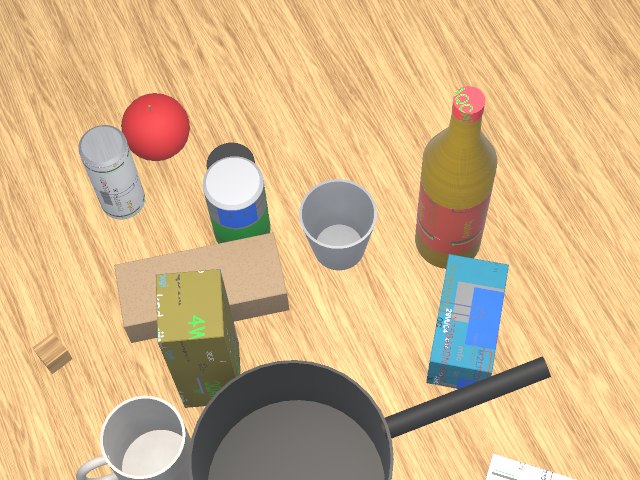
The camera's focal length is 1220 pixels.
Operator: I want to know how far the box near x=240, y=271 is from the can near x=112, y=171.
Robot: 0.18 m
Operator: Point x=245, y=6 closer than 1 m to the lens? (Y/N)
Robot: N
Operator: Is the box near x=240, y=271 less than 0.61 m away from where the picture was taken? (Y/N)
Robot: N
Operator: Estimate depth: point x=411, y=420.
Robot: 1.19 m
Operator: From where the camera sits, does point x=308, y=195 lie nearer than point x=15, y=43? (Y/N)
Robot: Y
Operator: In this picture, how far from the camera is point x=610, y=142?
Robot: 1.45 m
Operator: Tell me the distance from the camera to the can near x=112, y=171.
Robot: 1.32 m
Operator: What's the depth to point x=134, y=429?
Robot: 1.28 m
